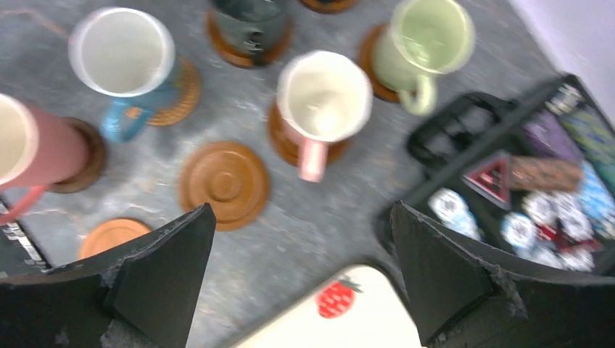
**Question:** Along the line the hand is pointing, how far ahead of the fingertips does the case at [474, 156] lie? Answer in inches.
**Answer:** Around 6.8 in forward.

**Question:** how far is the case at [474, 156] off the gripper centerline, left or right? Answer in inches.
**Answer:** 8.1 in right, approximately.

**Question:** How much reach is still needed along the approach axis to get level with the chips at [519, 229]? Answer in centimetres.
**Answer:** 10.4 cm from the fingertips.

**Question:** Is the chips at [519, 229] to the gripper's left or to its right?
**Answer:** From what I can see, right.

